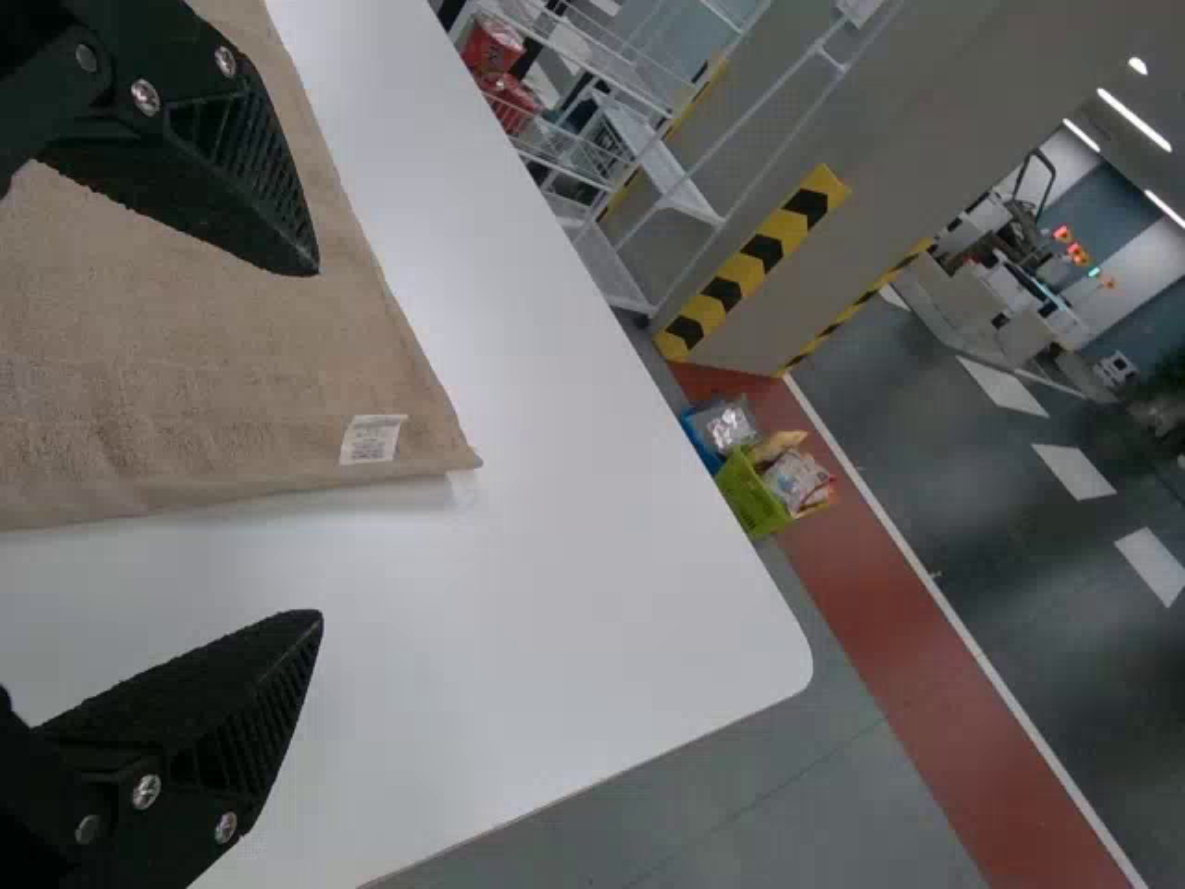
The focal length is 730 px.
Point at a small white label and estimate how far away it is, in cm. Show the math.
Position in the image: (373, 436)
Edges: (343, 439), (397, 439)
Span in the image = 397 - 343 = 54 px
Actual span ≈ 2.6 cm
Distance = focal length × actual span / span in the image = 730 × 2.6 / 54 = 35.1 cm
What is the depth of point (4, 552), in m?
0.228
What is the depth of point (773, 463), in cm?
206.0
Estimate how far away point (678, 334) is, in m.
2.562
